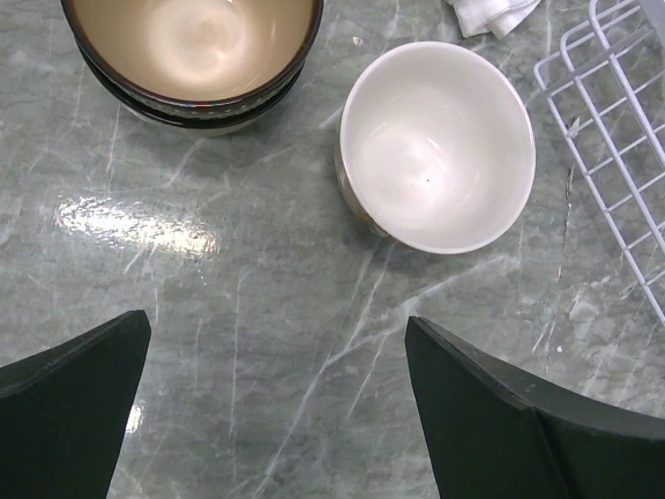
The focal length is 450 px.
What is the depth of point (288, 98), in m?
0.286
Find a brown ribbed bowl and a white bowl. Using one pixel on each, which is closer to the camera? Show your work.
Brown ribbed bowl: at (196, 54), depth ≈ 24.1 cm
White bowl: at (435, 155), depth ≈ 28.8 cm
Depths: 24.1 < 28.8
Closer to the camera: brown ribbed bowl
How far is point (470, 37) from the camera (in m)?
0.318
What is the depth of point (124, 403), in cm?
13.0
